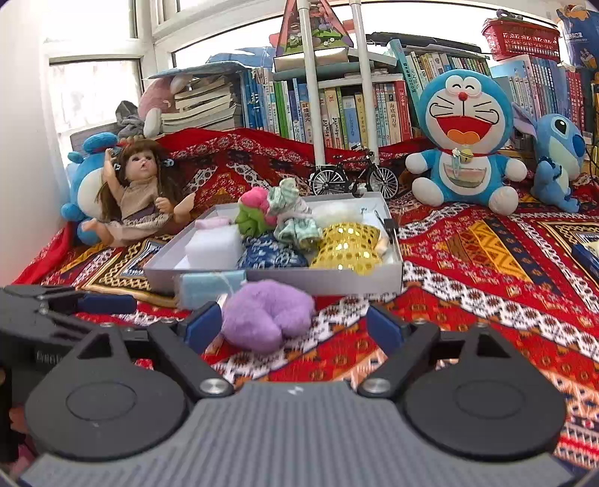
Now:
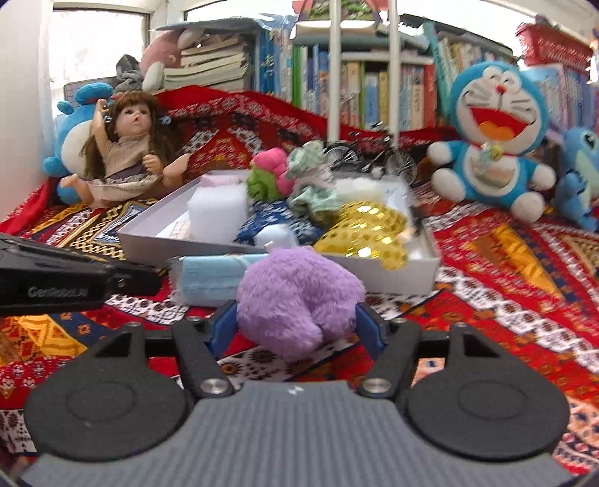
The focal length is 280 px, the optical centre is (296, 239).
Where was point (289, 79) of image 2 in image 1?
[275, 113]
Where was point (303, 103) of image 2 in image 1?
[290, 133]
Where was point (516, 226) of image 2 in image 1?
[491, 220]
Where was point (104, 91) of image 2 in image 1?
[109, 140]
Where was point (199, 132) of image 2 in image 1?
[200, 169]
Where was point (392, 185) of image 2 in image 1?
[370, 202]
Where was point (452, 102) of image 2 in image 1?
[422, 114]
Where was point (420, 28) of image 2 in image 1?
[388, 45]
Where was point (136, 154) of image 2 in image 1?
[147, 196]
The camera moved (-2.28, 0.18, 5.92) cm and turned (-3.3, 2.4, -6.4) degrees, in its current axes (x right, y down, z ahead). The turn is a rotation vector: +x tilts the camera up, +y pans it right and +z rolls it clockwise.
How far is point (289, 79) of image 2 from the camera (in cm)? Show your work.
Same point in image 1: (275, 113)
Lens distortion: too large to triangulate
Depth ≈ 47.3 cm
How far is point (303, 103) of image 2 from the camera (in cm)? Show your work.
Same point in image 1: (290, 133)
Lens distortion: too large to triangulate
Depth ≈ 49.9 cm
